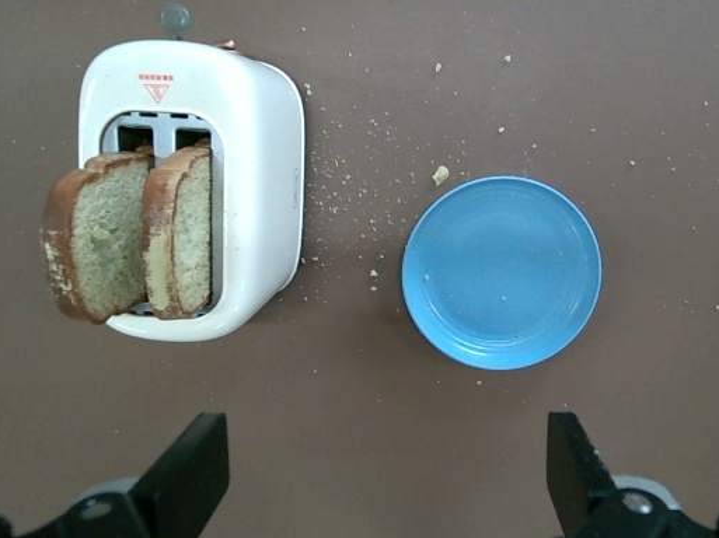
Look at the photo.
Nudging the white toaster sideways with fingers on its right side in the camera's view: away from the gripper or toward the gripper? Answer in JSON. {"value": "away from the gripper"}
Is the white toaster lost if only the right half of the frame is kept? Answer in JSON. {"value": "yes"}
